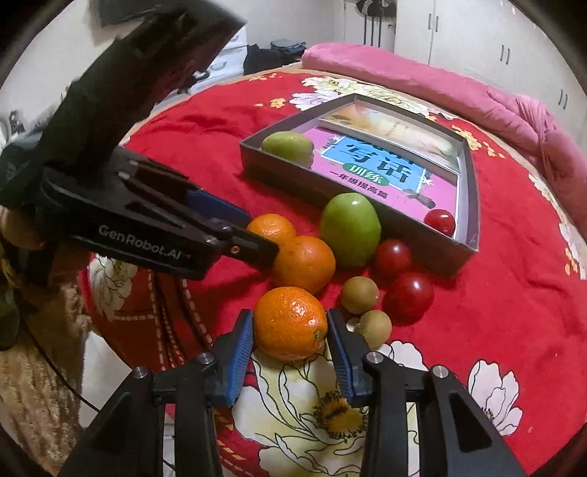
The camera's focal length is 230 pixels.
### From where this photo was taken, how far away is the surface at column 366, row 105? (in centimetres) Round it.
around 33 centimetres

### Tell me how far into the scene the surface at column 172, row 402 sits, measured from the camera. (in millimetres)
around 62 millimetres

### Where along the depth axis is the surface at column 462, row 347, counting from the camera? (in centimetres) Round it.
around 11 centimetres

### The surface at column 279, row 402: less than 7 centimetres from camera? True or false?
false

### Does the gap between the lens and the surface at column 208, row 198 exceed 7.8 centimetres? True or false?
true

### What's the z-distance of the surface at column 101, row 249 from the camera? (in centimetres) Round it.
around 6 centimetres

